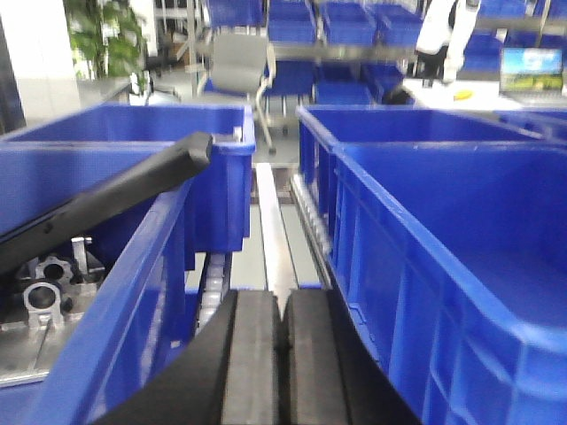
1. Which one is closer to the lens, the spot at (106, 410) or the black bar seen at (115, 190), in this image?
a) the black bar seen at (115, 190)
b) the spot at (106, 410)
b)
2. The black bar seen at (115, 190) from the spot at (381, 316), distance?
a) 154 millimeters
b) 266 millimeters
b)
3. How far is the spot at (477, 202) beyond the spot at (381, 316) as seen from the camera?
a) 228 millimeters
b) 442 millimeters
a)
